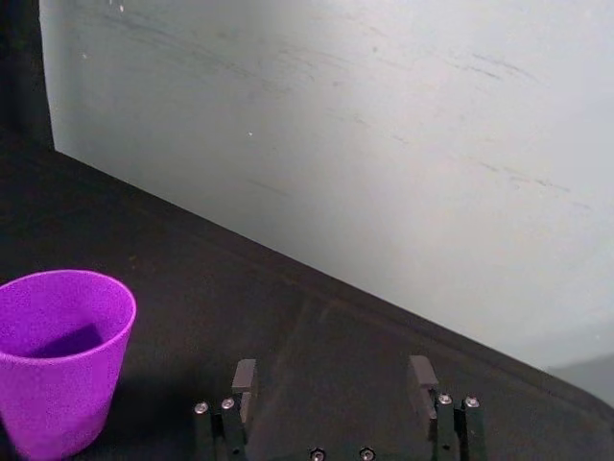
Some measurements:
Depth-wise, the spot at x=502, y=337 exceeds the spot at x=522, y=100 by 143 mm.
Depth-wise, the spot at x=424, y=315 exceeds the spot at x=215, y=392 by 472 mm.
From where the picture was taken, the spot at x=487, y=73 is about 567 mm away.
The spot at x=400, y=380 sits 324 mm from the camera.
